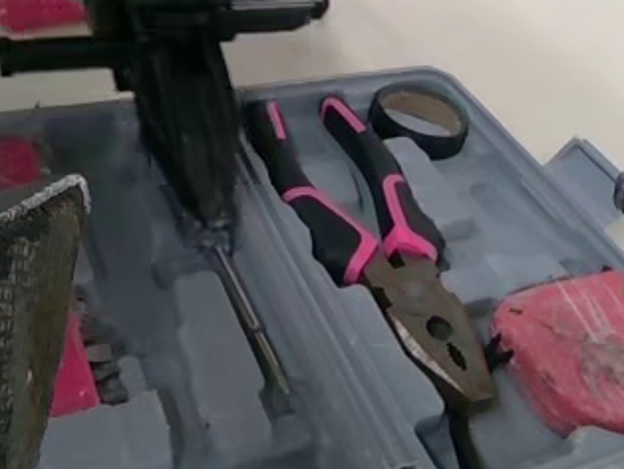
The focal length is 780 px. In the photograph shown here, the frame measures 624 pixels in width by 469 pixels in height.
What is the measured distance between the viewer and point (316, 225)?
0.280 meters

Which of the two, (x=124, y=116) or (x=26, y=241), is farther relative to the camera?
(x=124, y=116)

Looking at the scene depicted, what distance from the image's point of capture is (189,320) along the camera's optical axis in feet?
0.806

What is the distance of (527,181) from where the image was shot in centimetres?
31.7

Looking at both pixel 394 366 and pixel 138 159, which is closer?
pixel 394 366

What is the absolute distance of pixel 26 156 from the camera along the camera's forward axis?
28.3 centimetres

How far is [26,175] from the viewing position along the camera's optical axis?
10.84 inches

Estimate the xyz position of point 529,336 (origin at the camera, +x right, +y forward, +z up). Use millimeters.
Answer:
(70, 258, -33)

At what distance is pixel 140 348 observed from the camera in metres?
0.238

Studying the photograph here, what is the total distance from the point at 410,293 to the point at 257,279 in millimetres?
52

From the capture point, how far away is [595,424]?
0.242 metres

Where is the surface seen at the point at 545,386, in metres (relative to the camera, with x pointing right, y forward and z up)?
(0.072, 0.248, -0.047)

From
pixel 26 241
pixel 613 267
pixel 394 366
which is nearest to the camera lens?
pixel 26 241

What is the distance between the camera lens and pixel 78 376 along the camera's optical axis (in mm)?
222

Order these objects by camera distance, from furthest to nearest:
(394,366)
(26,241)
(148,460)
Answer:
1. (394,366)
2. (148,460)
3. (26,241)

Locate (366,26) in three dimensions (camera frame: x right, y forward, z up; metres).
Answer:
(0.030, 0.420, 0.115)

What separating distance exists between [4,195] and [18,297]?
0.52 inches

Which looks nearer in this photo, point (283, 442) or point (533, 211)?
point (283, 442)

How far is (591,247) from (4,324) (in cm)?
25.6

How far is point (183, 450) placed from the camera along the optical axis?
8.65 inches

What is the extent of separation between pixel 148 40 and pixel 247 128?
2.53 inches

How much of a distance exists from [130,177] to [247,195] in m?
0.049

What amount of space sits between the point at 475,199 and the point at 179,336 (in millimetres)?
134
